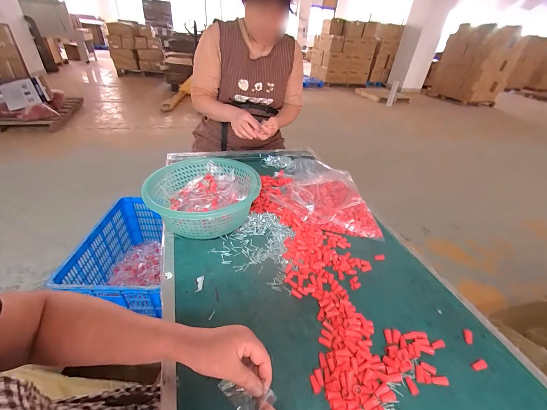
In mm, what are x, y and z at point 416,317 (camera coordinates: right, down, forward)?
(282, 222, 492)

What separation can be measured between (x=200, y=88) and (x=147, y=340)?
1.003 metres

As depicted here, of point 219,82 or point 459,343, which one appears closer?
point 459,343

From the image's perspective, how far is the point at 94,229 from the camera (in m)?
1.216

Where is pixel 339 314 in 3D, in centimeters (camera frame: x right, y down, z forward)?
(12.1, 20.2, 45.9)

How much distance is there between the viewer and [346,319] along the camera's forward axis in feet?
1.469

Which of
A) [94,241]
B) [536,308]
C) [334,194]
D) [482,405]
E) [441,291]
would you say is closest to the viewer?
[482,405]

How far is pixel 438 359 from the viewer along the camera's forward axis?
42.0cm

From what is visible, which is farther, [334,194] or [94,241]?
[94,241]

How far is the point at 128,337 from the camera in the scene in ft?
1.008

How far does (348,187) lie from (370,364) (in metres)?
0.485

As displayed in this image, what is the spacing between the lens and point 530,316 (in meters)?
0.952

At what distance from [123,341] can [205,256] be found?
26.7cm

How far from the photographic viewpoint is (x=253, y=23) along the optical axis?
3.090 feet

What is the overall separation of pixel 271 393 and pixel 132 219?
4.974 ft

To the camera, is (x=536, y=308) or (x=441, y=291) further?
(x=536, y=308)

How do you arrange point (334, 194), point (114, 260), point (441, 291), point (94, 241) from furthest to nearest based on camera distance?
point (114, 260)
point (94, 241)
point (334, 194)
point (441, 291)

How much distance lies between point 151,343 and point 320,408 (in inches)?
9.81

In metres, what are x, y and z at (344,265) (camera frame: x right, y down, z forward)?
(0.162, 0.138, 0.567)

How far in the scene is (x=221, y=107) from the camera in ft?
3.417

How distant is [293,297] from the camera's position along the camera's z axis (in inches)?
19.63

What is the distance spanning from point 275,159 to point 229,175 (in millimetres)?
333

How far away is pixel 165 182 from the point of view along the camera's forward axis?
681 mm
